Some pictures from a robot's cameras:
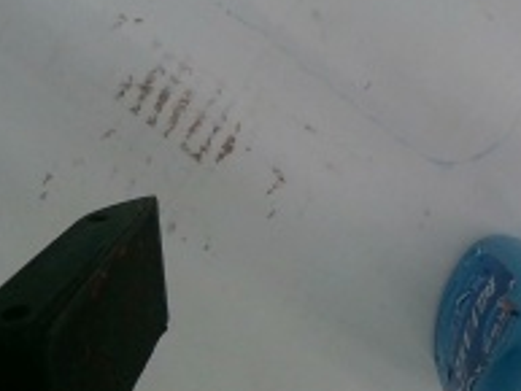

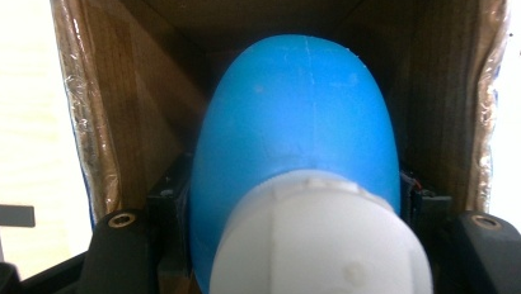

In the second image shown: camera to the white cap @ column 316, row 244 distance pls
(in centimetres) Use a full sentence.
The distance from the camera to the white cap @ column 316, row 244 is 5.1 centimeters.
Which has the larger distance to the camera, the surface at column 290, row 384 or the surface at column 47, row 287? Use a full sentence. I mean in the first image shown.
Of the surface at column 290, row 384 and the surface at column 47, row 287, the one with the larger depth is the surface at column 290, row 384.
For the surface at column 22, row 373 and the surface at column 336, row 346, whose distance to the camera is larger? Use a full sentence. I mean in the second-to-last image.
Between the surface at column 22, row 373 and the surface at column 336, row 346, the more distant from the lens is the surface at column 336, row 346.
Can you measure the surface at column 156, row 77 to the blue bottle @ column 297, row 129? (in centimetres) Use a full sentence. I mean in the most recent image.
Measured point to point, the surface at column 156, row 77 and the blue bottle @ column 297, row 129 are 5.4 centimeters apart.
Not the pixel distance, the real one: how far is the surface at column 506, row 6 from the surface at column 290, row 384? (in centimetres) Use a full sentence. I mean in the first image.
From the surface at column 506, row 6 to the surface at column 290, row 384 it is 24.0 centimeters.
